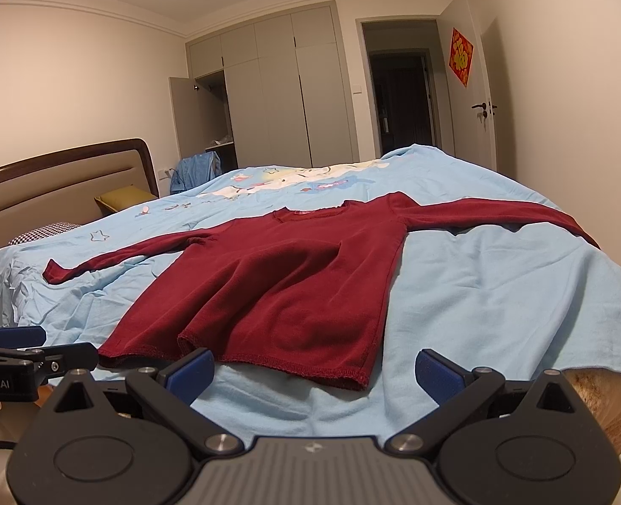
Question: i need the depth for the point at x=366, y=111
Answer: Somewhere near 292.9 cm.

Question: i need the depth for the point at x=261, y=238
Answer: Somewhere near 57.2 cm.

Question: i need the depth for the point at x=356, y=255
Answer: Somewhere near 41.0 cm.

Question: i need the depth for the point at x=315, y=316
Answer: Somewhere near 30.2 cm.

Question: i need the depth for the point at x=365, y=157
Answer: Somewhere near 309.6 cm.

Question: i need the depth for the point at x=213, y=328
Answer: Somewhere near 29.9 cm.

